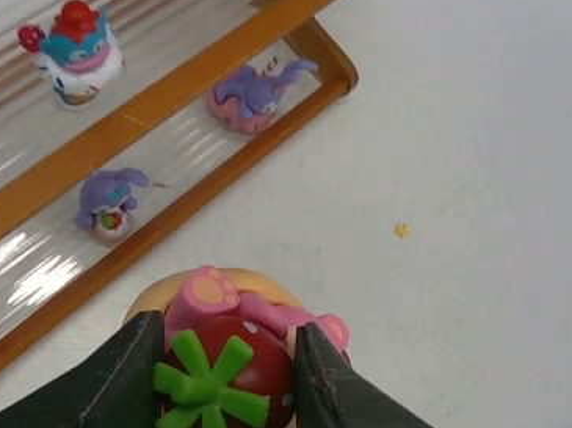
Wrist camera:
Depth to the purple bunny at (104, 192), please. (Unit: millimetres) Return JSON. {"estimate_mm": 426}
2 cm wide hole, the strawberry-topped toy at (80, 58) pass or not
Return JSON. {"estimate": false}
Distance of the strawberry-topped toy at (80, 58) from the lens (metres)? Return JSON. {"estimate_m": 0.281}
